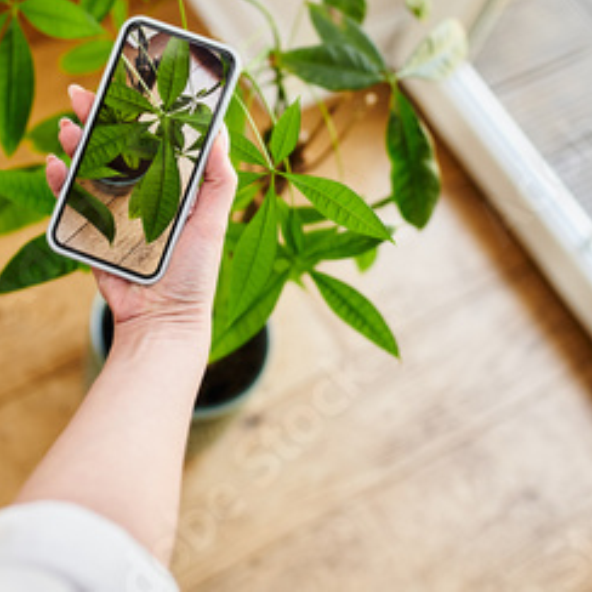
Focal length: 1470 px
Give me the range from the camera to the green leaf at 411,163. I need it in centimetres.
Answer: Somewhere near 101.4 centimetres.
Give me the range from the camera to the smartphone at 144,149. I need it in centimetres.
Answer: Somewhere near 92.0 centimetres.
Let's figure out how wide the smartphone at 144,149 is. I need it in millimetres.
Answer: Close to 79 millimetres.
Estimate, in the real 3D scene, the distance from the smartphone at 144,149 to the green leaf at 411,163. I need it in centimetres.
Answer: Around 20.6 centimetres.
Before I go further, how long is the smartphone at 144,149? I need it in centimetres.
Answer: 15.7 centimetres, roughly.
